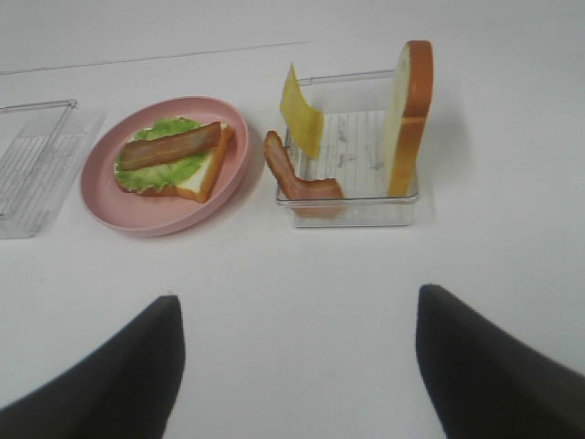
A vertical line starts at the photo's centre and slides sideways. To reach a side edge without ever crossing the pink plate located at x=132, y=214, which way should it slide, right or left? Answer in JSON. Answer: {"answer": "right"}
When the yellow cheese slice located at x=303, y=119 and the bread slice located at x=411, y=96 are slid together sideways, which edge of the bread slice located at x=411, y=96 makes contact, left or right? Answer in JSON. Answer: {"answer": "left"}
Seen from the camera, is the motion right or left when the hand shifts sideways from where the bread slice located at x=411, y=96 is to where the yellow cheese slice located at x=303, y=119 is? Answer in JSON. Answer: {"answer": "left"}
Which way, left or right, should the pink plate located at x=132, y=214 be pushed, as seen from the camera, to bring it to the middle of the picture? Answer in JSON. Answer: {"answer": "right"}
